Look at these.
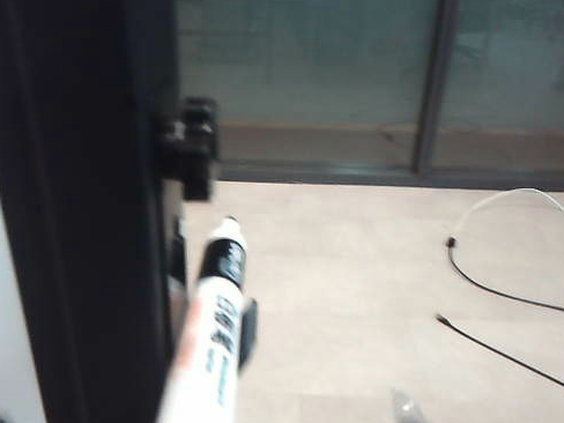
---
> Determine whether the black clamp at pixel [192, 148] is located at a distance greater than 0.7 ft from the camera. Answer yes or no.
no
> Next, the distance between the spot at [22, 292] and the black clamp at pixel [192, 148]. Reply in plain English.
The distance of the spot at [22, 292] from the black clamp at pixel [192, 148] is about 0.2 ft.
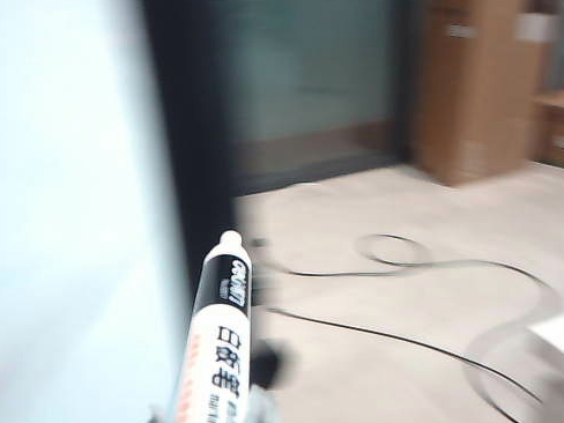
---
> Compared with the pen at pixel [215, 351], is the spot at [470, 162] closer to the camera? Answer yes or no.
no
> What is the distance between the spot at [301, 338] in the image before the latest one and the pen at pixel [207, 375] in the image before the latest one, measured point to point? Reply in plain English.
The estimated distance from the pen at pixel [207, 375] in the image before the latest one to the spot at [301, 338] in the image before the latest one is 4.5 ft.
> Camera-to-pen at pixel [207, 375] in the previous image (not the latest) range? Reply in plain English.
The range from the camera to the pen at pixel [207, 375] in the previous image (not the latest) is 0.4 ft.
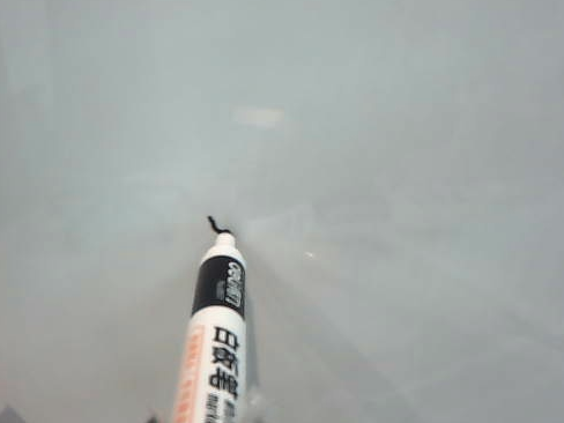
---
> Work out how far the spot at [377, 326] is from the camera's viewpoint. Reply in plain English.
Measured from the camera, the spot at [377, 326] is 0.5 ft away.
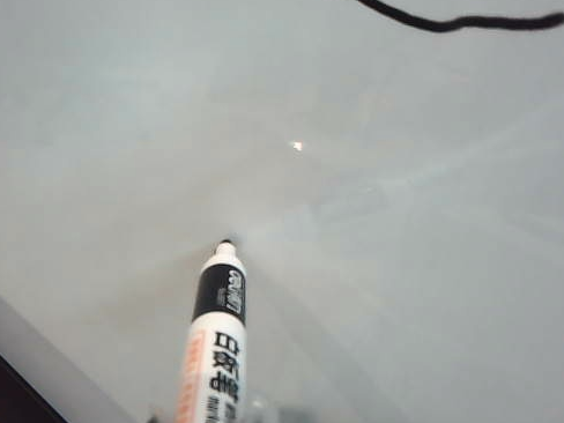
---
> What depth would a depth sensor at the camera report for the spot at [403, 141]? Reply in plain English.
Along the camera's viewing axis, the spot at [403, 141] is 0.4 ft out.
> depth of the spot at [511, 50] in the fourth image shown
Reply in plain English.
Along the camera's viewing axis, the spot at [511, 50] in the fourth image shown is 0.4 ft out.
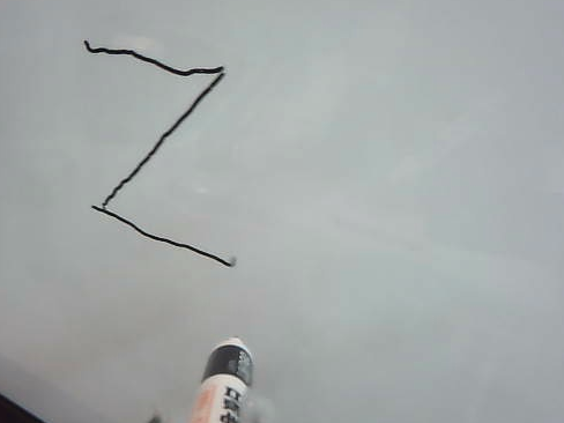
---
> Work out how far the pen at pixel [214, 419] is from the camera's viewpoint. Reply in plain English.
From where the picture was taken, the pen at pixel [214, 419] is about 0.3 ft away.
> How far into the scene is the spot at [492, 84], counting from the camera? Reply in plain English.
From where the picture was taken, the spot at [492, 84] is about 0.7 ft away.
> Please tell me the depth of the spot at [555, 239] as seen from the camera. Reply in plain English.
The depth at the spot at [555, 239] is 0.7 ft.
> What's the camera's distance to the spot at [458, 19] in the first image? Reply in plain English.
Seen from the camera, the spot at [458, 19] in the first image lies at a depth of 7.0 ft.
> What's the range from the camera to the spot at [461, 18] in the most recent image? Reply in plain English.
The distance between the lens and the spot at [461, 18] in the most recent image is 0.7 ft.
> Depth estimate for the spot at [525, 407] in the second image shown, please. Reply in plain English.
The spot at [525, 407] in the second image shown lies at roughly 4.6 ft from the camera.
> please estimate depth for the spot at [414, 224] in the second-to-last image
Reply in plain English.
Seen from the camera, the spot at [414, 224] in the second-to-last image lies at a depth of 0.5 ft.
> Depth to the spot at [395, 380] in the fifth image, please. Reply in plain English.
From where the picture was taken, the spot at [395, 380] in the fifth image is about 0.9 ft away.
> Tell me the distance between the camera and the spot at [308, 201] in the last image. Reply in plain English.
The distance from the camera to the spot at [308, 201] in the last image is 0.9 ft.
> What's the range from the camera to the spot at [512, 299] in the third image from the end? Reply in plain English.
The spot at [512, 299] in the third image from the end lies at roughly 0.5 ft from the camera.
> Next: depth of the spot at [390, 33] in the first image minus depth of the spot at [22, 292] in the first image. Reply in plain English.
Along the optical axis, the spot at [390, 33] in the first image is offset behind the spot at [22, 292] in the first image by 6.6 ft.
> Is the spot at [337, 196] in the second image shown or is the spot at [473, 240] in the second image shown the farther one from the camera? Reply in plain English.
Given the spot at [337, 196] in the second image shown and the spot at [473, 240] in the second image shown, the farther one from the lens is the spot at [337, 196] in the second image shown.
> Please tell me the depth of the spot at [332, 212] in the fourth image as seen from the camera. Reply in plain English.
The spot at [332, 212] in the fourth image sits 0.5 ft from the camera.
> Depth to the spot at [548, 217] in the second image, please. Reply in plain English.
The estimated depth of the spot at [548, 217] in the second image from the camera is 8.2 ft.
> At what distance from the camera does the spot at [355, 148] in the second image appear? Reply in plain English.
The spot at [355, 148] in the second image sits 9.8 ft from the camera.
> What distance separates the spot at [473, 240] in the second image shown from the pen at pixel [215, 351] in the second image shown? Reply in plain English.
The vector from the spot at [473, 240] in the second image shown to the pen at pixel [215, 351] in the second image shown has a length of 7.7 ft.
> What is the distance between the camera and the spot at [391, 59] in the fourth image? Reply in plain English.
The spot at [391, 59] in the fourth image lies at roughly 0.4 ft from the camera.
